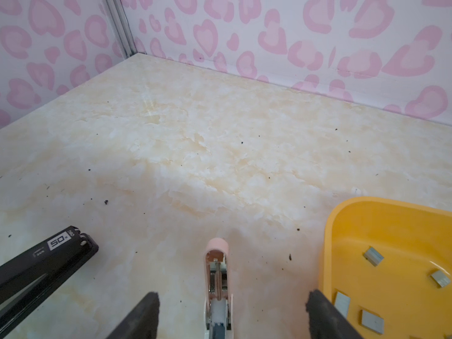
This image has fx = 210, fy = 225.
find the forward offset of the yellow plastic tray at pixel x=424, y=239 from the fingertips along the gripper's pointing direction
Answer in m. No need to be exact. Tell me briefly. 0.10m along the approach axis.
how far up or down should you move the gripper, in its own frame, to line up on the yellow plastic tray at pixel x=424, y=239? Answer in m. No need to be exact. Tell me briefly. Go 0.06m down.
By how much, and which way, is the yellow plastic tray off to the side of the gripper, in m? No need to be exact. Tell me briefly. 0.20m to the right, roughly.
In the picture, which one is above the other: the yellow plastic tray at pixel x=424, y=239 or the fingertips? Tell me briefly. In the picture, the yellow plastic tray at pixel x=424, y=239 is above the fingertips.
